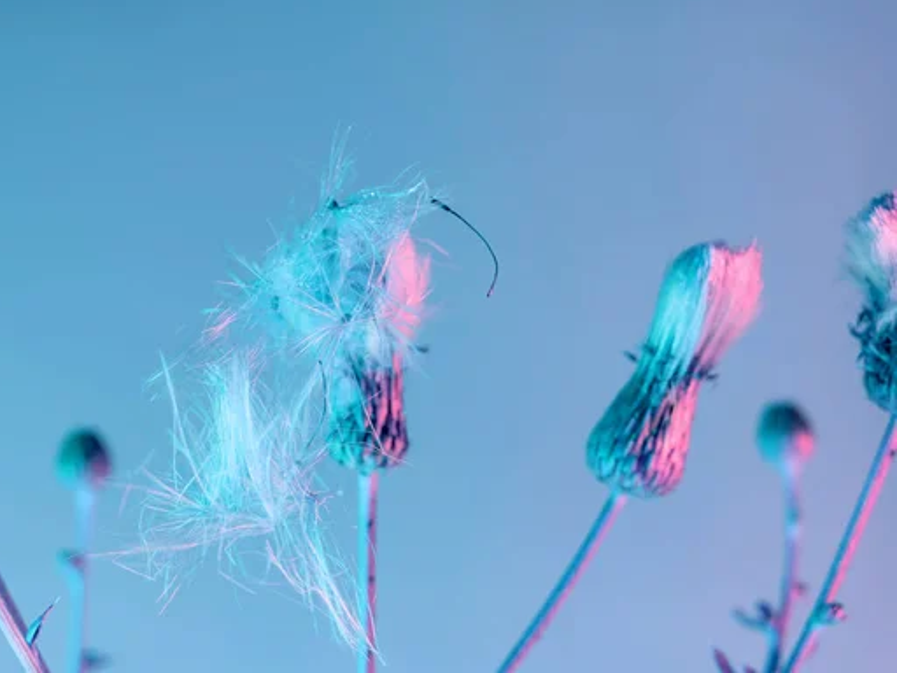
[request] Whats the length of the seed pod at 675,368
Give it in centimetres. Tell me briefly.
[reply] Roughly 2.3 cm.
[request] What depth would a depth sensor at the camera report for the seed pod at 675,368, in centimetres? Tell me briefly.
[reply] Close to 10.3 cm.
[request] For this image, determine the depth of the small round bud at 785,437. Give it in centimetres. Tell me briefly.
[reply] 10.2 cm.
